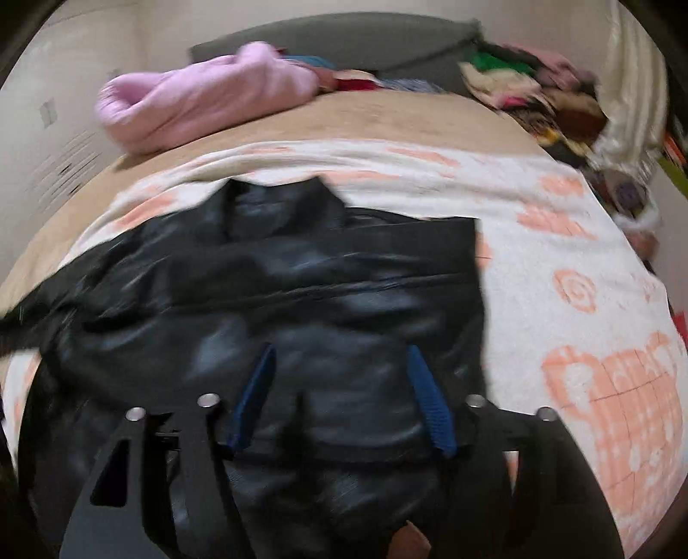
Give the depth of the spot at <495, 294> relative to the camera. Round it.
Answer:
8 in
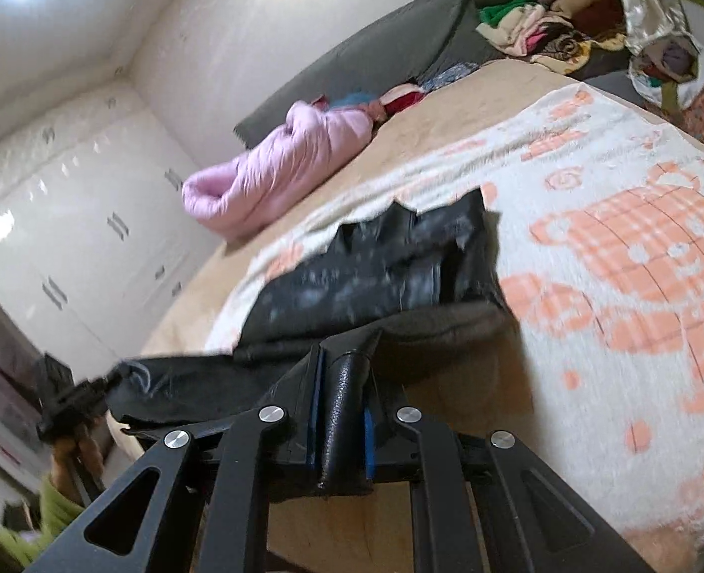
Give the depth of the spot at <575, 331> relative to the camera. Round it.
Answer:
8 in
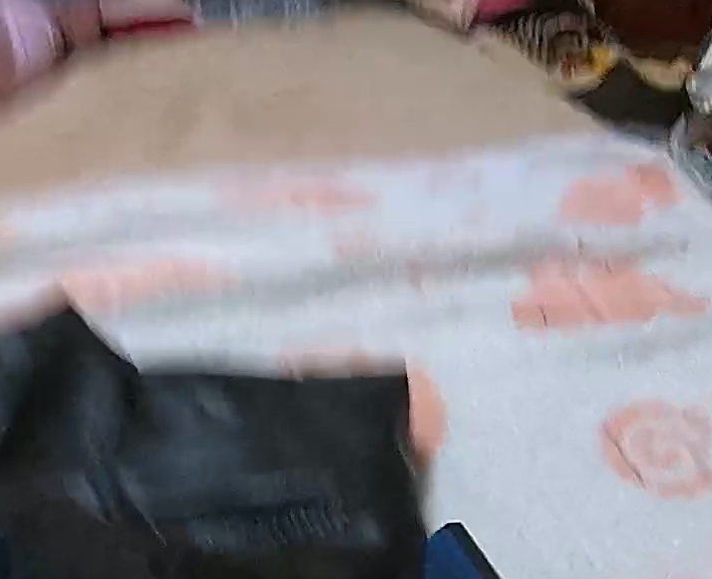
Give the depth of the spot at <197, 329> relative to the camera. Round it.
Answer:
13 in
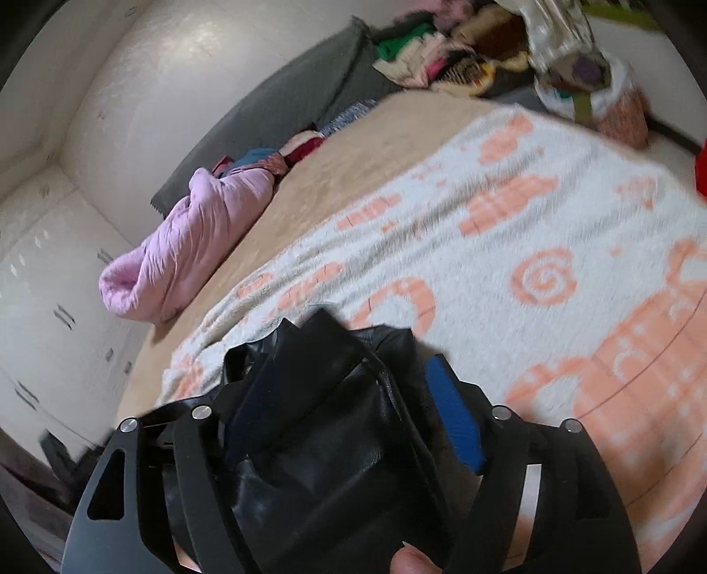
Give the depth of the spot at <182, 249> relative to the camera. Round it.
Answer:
33 in
